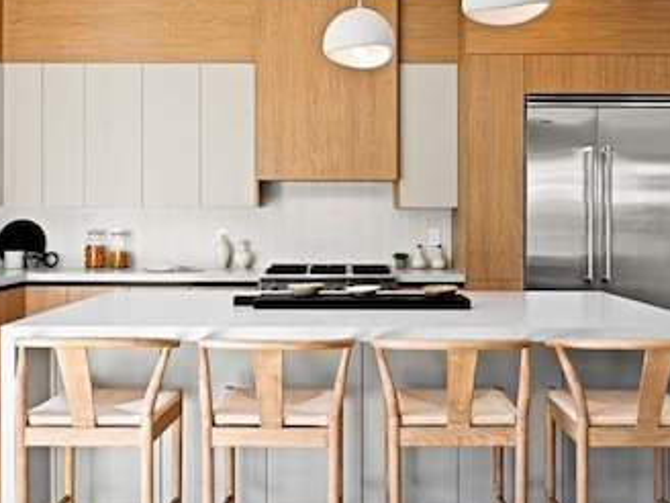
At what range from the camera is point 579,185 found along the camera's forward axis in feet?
16.7

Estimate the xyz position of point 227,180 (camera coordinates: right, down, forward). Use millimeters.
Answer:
(-695, -459, 5427)

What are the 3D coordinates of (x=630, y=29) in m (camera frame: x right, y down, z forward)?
(1.81, -1.36, 5.12)

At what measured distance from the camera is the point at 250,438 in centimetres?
258

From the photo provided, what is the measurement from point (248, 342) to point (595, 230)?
316 cm

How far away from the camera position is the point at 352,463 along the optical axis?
308cm

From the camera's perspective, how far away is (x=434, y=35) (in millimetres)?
5340

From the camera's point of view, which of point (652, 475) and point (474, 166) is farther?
point (474, 166)

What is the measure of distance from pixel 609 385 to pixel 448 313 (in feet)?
2.22

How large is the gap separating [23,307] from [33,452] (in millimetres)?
2398

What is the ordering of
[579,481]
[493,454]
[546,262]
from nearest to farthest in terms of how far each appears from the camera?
[579,481]
[493,454]
[546,262]

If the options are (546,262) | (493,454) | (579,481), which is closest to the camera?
(579,481)

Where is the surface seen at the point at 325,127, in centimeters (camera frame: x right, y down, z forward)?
(-6, -78, 529)

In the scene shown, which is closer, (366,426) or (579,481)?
(579,481)

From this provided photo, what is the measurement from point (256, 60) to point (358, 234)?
4.44ft

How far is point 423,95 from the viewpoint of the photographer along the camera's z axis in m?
5.34

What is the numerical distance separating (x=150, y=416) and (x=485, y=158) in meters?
3.18

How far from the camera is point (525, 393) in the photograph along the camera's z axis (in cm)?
256

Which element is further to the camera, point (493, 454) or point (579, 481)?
point (493, 454)

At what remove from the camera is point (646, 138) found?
5.12 m

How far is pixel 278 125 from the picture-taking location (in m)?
5.29

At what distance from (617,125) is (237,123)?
93.4 inches

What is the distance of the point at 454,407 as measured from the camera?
2.57 meters
